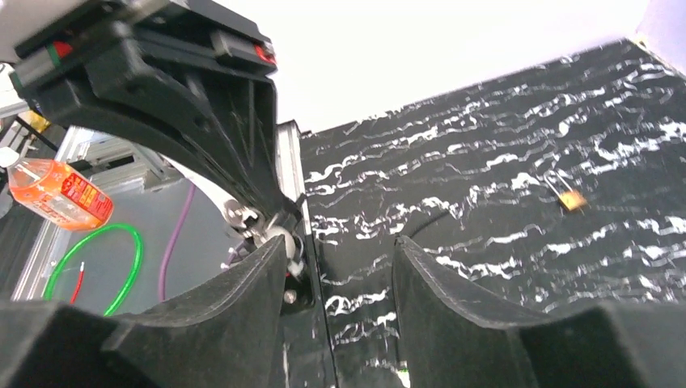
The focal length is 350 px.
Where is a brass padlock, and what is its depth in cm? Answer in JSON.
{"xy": [570, 197], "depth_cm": 52.3}
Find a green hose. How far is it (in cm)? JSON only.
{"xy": [124, 226], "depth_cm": 69.0}
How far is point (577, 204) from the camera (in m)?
0.514
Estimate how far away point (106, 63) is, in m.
0.119
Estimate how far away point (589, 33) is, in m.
0.706
